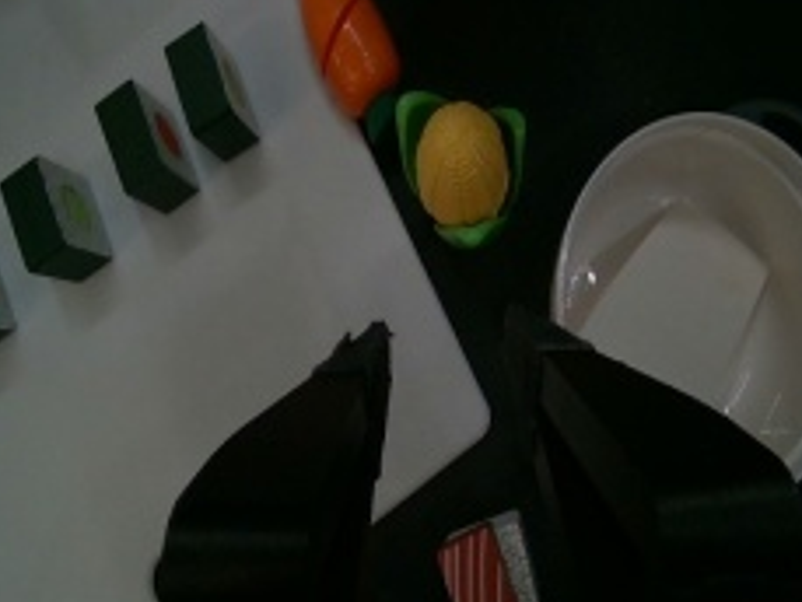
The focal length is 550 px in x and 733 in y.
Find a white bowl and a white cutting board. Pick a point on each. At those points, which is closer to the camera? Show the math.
White bowl: at (758, 316), depth: about 26.9 cm
White cutting board: at (110, 393), depth: about 30.3 cm
Compare the depths: 26.9 < 30.3
Answer: white bowl
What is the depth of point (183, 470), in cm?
29.6
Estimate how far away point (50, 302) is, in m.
0.311
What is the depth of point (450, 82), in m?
0.310
